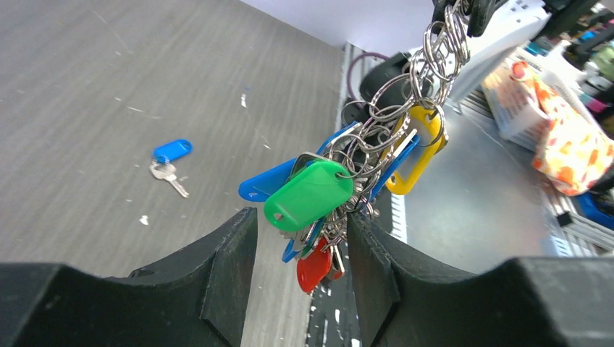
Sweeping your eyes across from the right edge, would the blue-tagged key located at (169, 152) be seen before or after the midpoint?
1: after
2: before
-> 1: after
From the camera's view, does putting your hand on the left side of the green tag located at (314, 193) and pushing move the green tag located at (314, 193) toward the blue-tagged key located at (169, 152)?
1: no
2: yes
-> 1: no
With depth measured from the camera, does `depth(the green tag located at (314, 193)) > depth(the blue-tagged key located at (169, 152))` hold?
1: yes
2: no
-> 2: no
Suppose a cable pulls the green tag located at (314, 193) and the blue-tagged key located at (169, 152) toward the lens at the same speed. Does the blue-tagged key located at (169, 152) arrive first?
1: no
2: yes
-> 1: no
